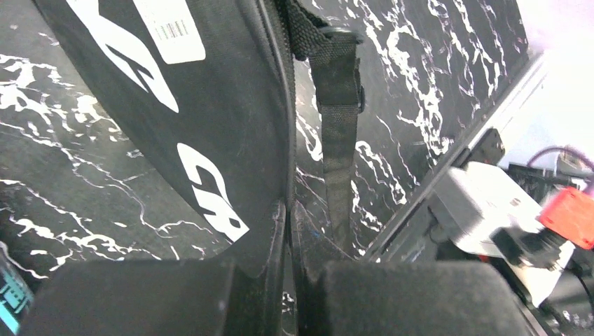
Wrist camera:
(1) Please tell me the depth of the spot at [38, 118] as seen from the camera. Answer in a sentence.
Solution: The spot at [38, 118] lies at roughly 10.1 inches from the camera.
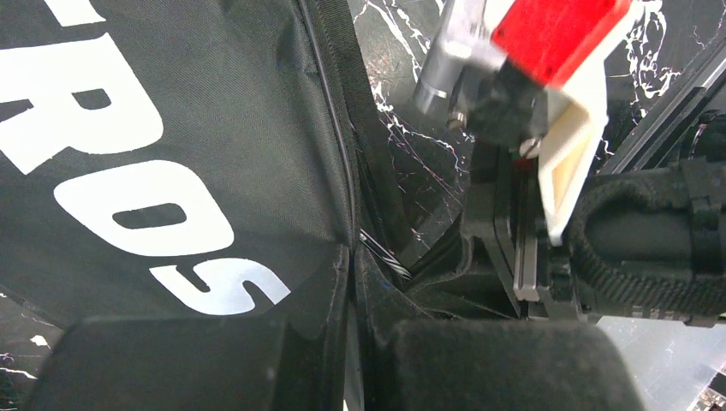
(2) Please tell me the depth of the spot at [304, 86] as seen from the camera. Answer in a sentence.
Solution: The spot at [304, 86] lies at roughly 7.7 inches from the camera.
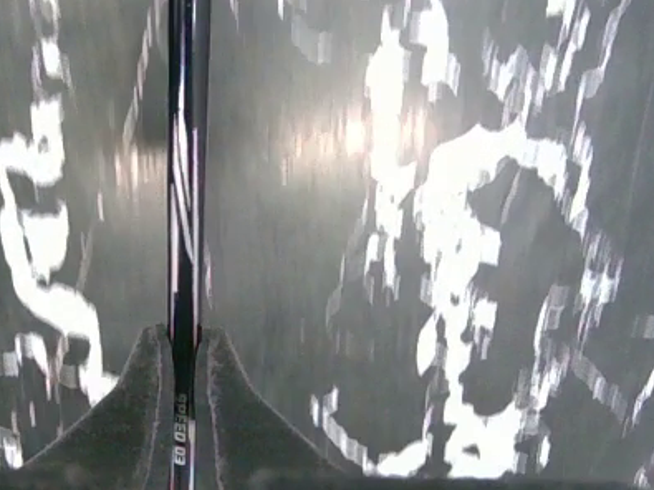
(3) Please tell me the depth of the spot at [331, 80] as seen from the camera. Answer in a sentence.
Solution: The spot at [331, 80] lies at roughly 8.6 inches from the camera.
